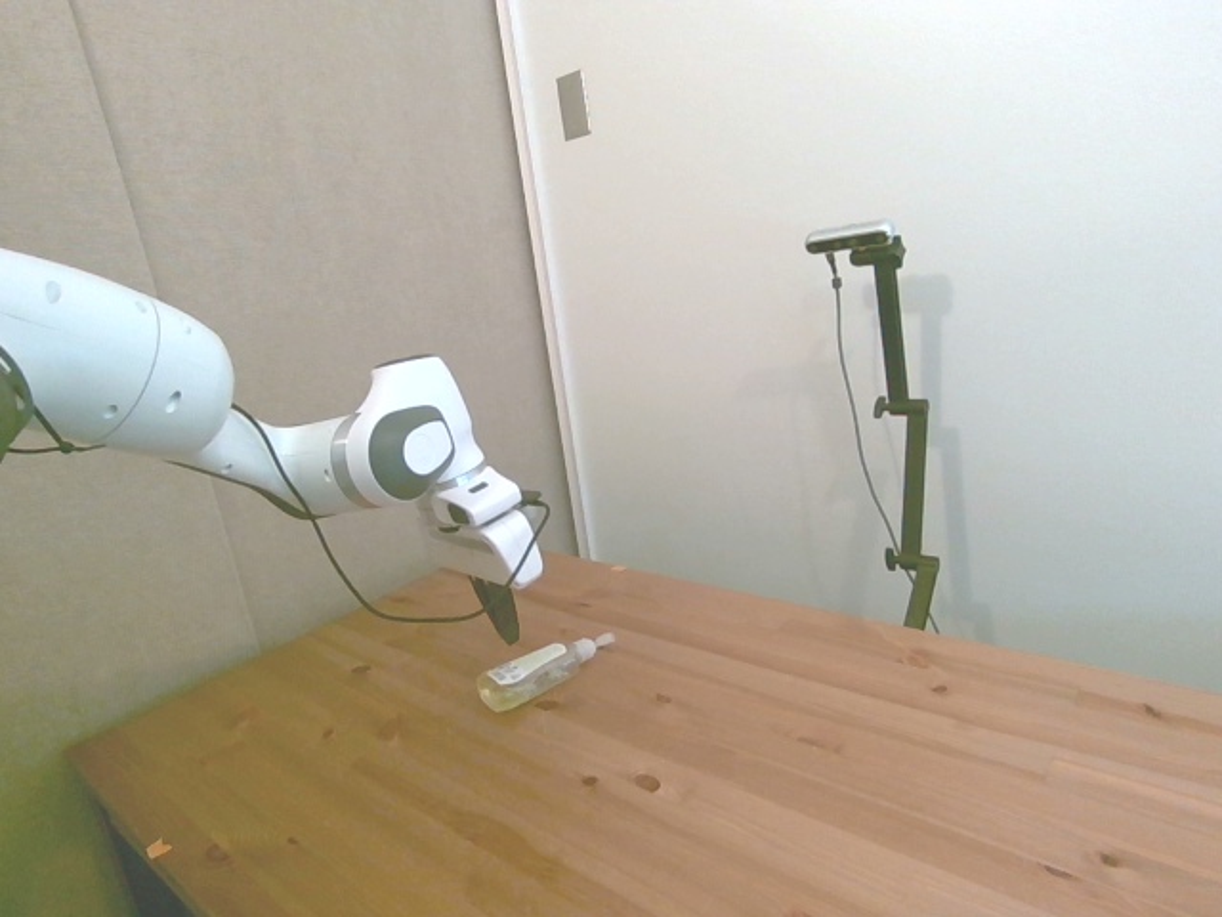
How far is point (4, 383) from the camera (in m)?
0.407
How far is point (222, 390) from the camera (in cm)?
54.6
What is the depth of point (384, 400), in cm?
73.1
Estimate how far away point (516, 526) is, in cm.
78.3
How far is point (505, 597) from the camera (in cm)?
86.6
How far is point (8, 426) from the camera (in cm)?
39.7
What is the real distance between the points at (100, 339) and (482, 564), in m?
0.440
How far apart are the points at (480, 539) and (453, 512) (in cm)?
4.5
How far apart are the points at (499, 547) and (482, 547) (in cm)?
5.2
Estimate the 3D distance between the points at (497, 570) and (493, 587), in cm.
5.6
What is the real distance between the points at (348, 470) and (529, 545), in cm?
19.7
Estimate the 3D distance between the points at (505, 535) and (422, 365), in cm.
19.1
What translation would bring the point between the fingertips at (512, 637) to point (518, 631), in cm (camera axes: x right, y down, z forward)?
0.7, -0.8, -0.4
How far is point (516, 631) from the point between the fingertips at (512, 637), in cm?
1.2
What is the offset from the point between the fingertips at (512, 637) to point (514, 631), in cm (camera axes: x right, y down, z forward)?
0.3, -0.9, -0.8
